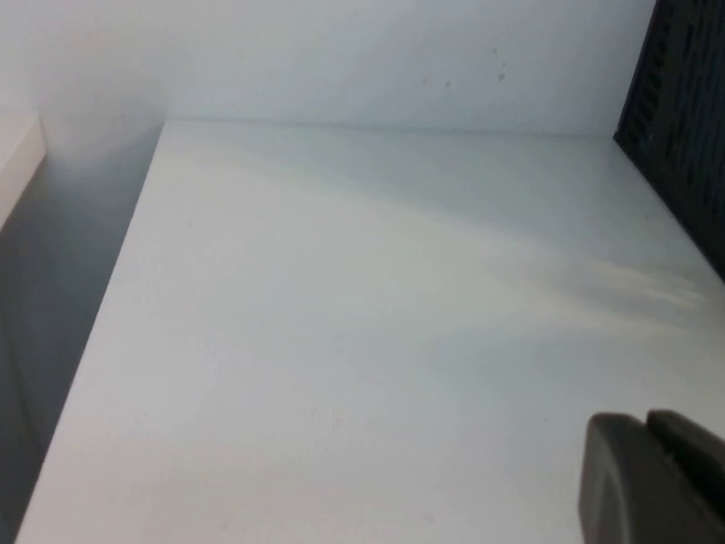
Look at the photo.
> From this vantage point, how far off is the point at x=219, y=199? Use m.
0.484
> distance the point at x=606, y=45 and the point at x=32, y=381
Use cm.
60.8
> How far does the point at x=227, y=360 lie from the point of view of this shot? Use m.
0.355
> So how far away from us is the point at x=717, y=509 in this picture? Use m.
0.086
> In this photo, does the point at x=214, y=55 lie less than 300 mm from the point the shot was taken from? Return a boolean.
false
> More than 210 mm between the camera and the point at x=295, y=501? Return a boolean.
true
